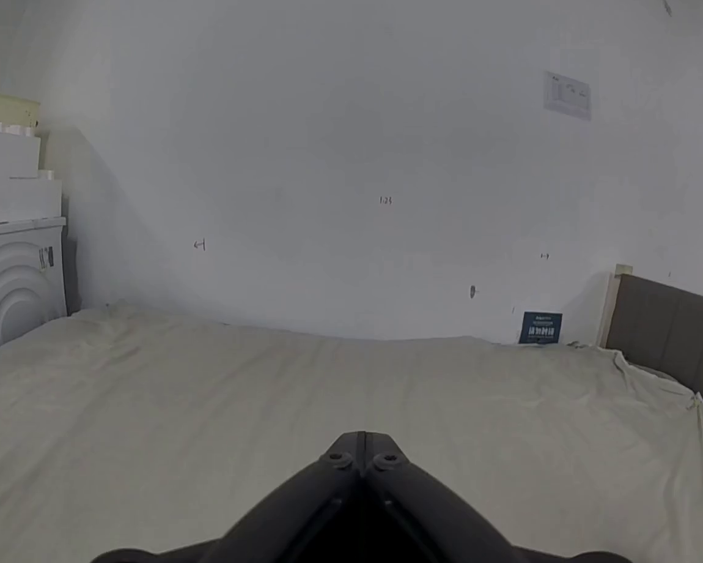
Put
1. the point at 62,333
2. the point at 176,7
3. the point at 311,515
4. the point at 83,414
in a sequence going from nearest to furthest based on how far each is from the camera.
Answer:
the point at 311,515 → the point at 83,414 → the point at 62,333 → the point at 176,7

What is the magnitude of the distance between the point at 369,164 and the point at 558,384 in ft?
2.926

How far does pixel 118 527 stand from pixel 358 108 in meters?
1.226

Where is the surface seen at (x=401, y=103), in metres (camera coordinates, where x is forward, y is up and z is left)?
(1.069, 0.606, -0.167)

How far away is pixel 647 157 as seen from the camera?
1.053 m

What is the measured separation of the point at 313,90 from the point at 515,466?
119.9cm

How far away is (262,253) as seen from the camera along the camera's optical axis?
1173mm

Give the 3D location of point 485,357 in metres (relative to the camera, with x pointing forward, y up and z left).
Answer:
(1.011, -0.236, -0.415)

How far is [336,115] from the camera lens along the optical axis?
108.3 centimetres

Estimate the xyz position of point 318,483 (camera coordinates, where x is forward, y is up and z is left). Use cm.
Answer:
(7.8, -5.1, 0.9)

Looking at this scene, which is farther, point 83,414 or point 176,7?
point 176,7

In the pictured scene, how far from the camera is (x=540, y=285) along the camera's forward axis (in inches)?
46.10

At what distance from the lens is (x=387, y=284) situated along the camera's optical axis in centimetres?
118.2

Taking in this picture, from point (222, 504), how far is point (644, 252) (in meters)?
1.667

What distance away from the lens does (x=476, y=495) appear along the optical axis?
442 mm

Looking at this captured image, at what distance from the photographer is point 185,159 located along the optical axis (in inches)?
44.02

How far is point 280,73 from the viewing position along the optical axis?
105.6 centimetres

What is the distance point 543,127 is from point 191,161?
4.223ft

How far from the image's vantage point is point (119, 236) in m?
1.174

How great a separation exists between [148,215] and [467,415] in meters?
1.243

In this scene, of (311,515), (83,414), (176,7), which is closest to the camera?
(311,515)

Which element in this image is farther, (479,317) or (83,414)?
(479,317)

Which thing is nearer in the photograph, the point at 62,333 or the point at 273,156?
the point at 62,333
